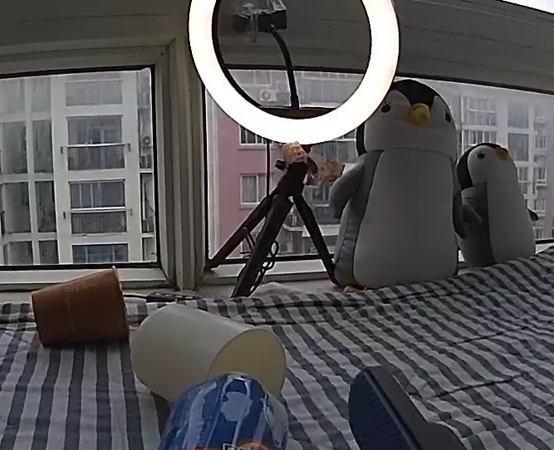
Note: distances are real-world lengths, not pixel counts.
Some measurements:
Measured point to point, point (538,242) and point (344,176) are 49.4 cm apart.
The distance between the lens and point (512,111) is 86.3 cm.
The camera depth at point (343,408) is 36.2 cm.
